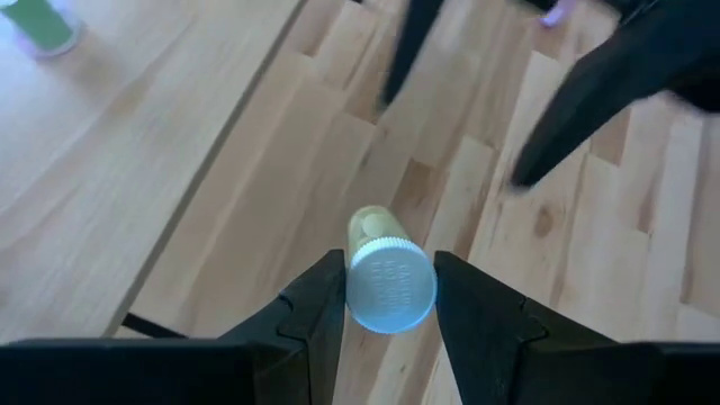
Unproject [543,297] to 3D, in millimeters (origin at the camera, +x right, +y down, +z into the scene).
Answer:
(177, 90, 352)

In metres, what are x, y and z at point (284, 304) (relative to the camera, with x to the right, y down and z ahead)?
(-0.015, 0.019, 0.070)

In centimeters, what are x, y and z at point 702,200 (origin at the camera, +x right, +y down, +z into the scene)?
(37.9, -0.5, 40.1)

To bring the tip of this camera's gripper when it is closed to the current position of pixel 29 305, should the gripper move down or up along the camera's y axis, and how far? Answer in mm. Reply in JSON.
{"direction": "down", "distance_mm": 28}

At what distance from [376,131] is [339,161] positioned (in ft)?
0.168

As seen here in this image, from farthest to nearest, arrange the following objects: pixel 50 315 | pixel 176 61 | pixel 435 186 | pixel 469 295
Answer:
pixel 435 186
pixel 176 61
pixel 50 315
pixel 469 295

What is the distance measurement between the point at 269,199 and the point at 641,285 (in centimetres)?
38.4

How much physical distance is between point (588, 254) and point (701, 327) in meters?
0.133

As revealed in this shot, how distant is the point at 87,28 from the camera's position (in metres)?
0.207

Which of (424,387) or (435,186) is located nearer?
(424,387)

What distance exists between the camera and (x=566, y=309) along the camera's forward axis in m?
0.352

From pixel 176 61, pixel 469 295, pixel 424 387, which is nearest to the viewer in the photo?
pixel 469 295

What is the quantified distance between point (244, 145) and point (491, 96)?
0.883 feet

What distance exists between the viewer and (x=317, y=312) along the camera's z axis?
67 millimetres

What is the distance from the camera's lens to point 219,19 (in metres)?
0.220

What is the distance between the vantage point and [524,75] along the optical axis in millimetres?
415

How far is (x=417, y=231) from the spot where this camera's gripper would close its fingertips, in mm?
249

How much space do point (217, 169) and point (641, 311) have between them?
0.441m

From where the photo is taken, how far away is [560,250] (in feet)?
1.202

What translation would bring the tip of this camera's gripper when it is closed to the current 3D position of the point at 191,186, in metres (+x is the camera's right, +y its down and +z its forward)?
(-0.102, -0.030, 0.087)

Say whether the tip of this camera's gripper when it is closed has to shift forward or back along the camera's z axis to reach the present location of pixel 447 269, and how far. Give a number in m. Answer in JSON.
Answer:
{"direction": "back", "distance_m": 0.017}

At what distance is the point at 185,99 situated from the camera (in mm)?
204

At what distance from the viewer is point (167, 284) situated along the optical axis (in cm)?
31.6

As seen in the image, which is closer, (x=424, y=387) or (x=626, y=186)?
(x=424, y=387)

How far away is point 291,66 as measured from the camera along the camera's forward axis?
0.382 meters

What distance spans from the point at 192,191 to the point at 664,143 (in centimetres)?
49.5

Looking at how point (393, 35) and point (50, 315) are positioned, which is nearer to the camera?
point (50, 315)
